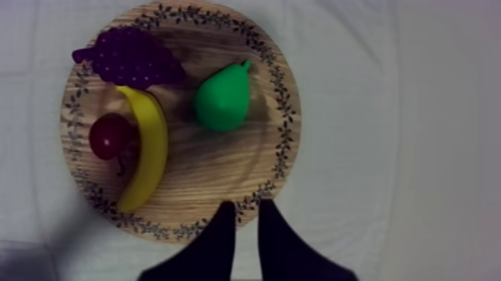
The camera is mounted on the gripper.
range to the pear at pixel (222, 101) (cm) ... 32.5
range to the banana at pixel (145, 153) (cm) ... 31.5
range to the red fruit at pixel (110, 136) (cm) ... 28.9
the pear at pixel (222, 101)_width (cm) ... 6.2
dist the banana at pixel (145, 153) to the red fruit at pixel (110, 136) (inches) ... 1.8
